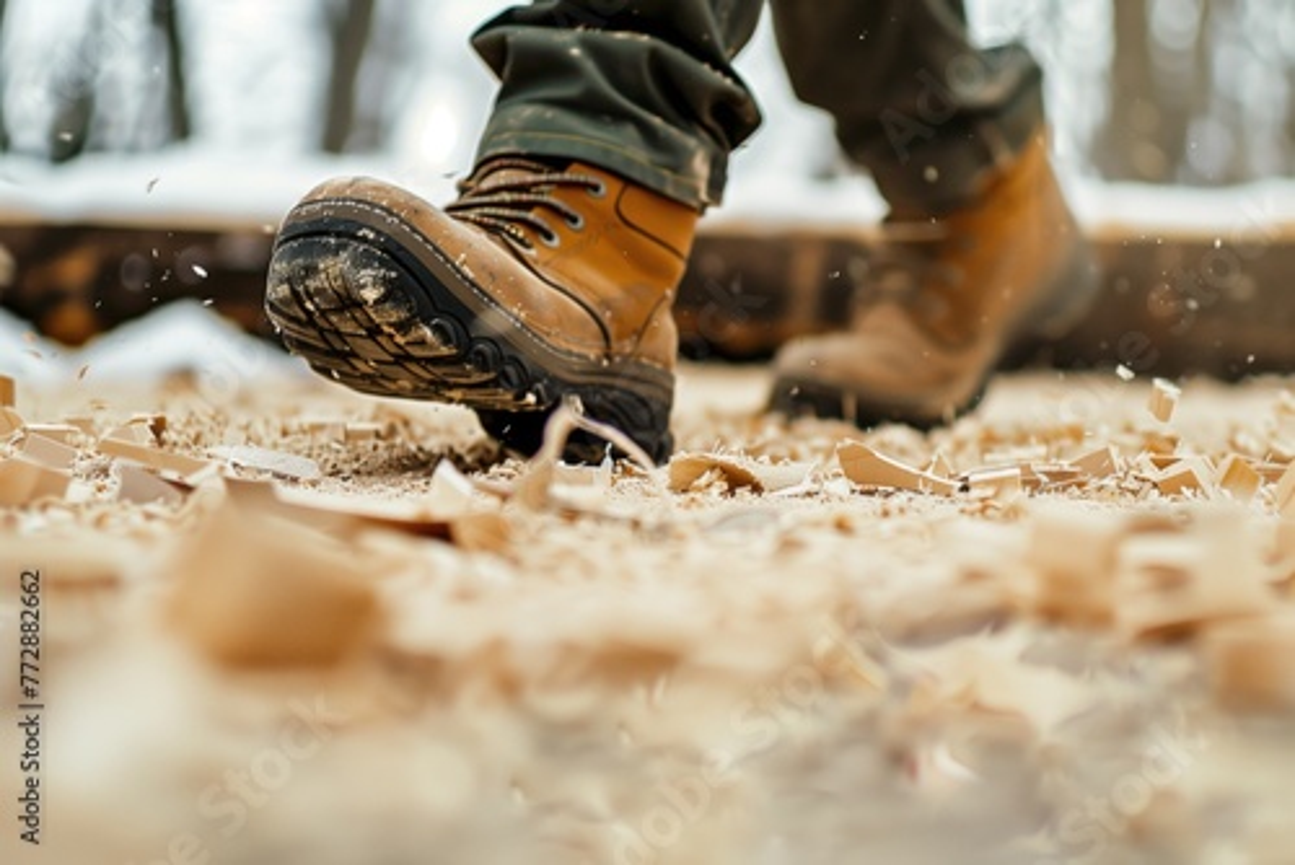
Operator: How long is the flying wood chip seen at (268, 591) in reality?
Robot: 0.09 m
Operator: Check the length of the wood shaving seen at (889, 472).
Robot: 0.08 m
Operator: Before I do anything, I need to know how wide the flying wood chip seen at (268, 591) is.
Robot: 0.06 m
